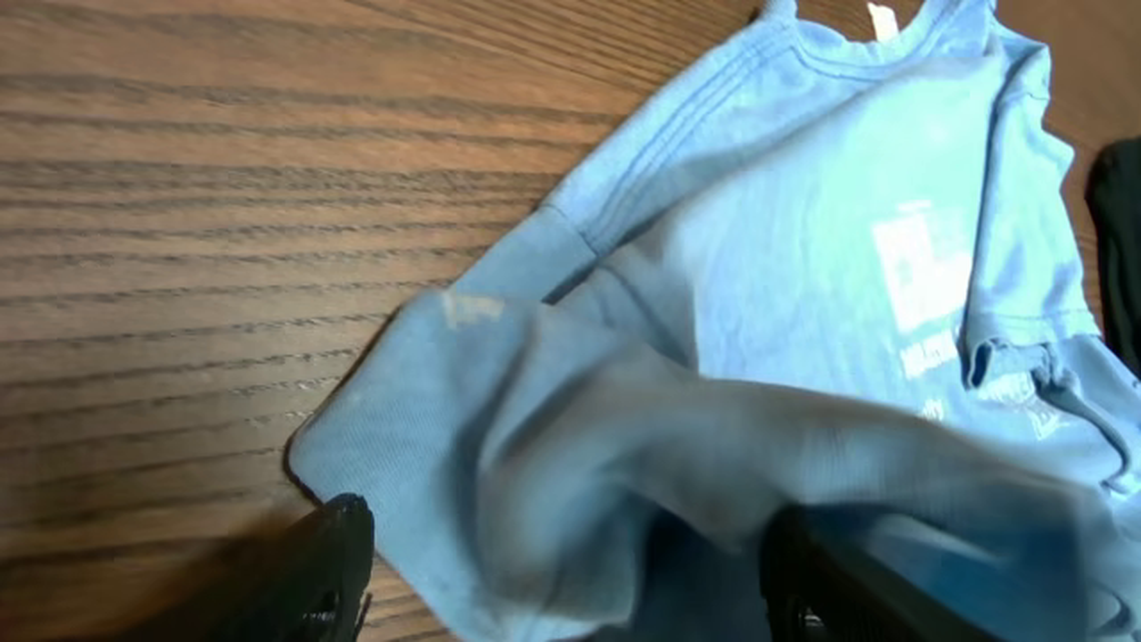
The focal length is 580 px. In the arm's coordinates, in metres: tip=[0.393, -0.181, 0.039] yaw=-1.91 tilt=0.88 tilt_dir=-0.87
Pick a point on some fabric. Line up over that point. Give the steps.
Fabric: pixel (797, 255)
Spot straight below the gripper: (490, 517)
Offset right in the image ≈ 0.129 m
Offset up in the image ≈ 0.092 m
Image right, in the arm's axes = (cos(yaw), sin(yaw)) = (cos(-1.91), sin(-1.91)) = (-0.333, -0.943)
Image up, in the arm's axes = (-sin(yaw), cos(yaw)) = (0.943, -0.333)
Move = offset right · image right + offset up · image up = 0.129 · (-0.333, -0.943) + 0.092 · (0.943, -0.333) = (0.044, -0.152) m
New position = tip + move = (0.393, -0.181) + (0.044, -0.152) = (0.437, -0.333) m
Length of the move = √(0.044² + (-0.152)²) = 0.158 m
Lined up already (within 0.02 m)? 0.158 ≥ 0.02, so no
